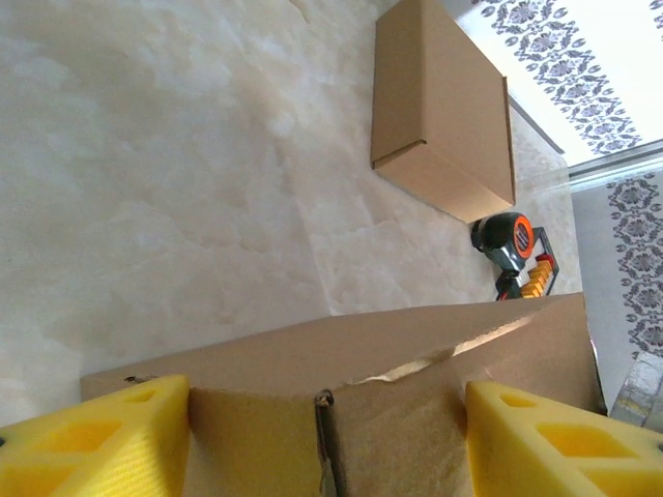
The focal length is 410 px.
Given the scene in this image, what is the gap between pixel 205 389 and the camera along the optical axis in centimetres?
8.8

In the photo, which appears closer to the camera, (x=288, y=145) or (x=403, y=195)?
(x=288, y=145)

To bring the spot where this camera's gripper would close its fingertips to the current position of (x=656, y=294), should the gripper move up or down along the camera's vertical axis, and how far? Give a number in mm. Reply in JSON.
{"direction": "down", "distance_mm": 33}

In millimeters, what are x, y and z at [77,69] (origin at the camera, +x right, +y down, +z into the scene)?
(-118, -87, 193)

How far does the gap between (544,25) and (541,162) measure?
20.6 centimetres

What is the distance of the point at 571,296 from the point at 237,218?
0.563 feet

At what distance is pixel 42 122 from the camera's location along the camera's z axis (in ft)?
0.589

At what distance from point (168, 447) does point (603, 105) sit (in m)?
0.727

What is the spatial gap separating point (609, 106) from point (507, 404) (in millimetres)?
693

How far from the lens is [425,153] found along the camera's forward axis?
0.306 meters

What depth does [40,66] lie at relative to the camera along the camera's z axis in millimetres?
183

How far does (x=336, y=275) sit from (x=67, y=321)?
163mm

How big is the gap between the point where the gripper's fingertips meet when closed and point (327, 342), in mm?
47

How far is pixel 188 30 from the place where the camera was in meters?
0.239

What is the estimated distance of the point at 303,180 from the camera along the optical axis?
0.916 ft

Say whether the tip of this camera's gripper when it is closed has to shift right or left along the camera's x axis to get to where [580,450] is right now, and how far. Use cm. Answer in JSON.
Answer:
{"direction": "right", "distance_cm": 4.5}

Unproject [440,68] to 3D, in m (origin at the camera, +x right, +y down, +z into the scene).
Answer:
(0.096, -0.151, 0.334)

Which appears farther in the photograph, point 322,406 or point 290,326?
point 290,326

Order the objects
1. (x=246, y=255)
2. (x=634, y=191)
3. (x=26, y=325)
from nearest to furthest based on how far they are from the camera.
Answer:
(x=26, y=325) < (x=246, y=255) < (x=634, y=191)

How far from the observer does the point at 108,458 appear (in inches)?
2.43

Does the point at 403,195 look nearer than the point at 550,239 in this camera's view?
Yes

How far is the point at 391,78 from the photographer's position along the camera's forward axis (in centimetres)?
33.9

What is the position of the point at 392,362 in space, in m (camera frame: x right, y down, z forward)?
(0.014, 0.023, 0.085)

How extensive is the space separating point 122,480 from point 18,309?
0.436 ft

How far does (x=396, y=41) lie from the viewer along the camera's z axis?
34.6cm

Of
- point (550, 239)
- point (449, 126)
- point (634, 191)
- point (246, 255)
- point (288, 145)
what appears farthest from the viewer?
point (634, 191)

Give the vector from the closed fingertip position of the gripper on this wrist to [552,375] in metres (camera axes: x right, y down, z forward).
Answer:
(0.073, 0.006, 0.037)
